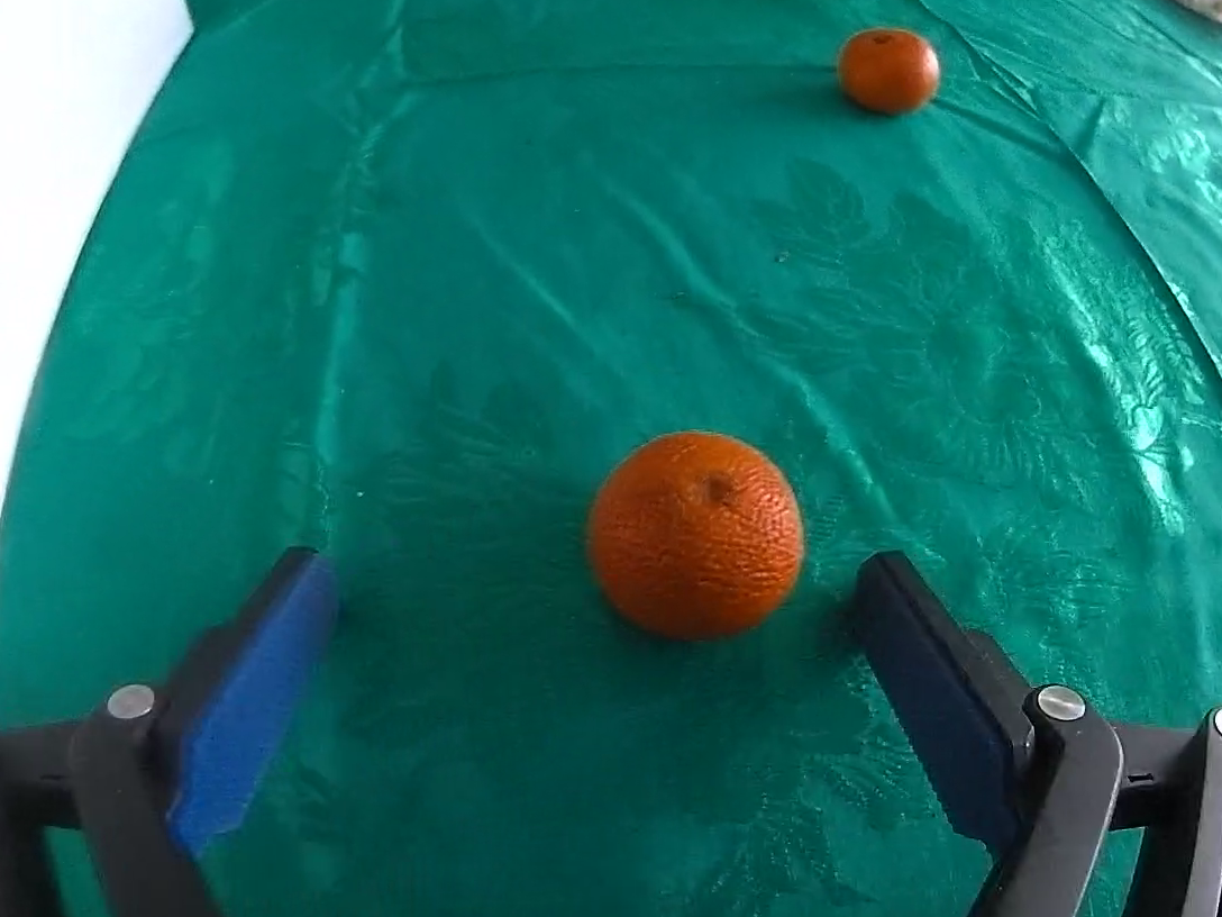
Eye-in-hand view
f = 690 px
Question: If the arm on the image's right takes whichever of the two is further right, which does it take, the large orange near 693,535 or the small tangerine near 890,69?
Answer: the small tangerine

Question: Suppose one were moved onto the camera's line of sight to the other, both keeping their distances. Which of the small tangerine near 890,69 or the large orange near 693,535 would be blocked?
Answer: the small tangerine

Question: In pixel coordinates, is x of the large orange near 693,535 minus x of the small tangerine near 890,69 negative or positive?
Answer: negative

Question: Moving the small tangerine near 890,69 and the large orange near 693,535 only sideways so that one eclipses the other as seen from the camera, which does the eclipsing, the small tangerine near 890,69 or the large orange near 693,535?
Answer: the large orange

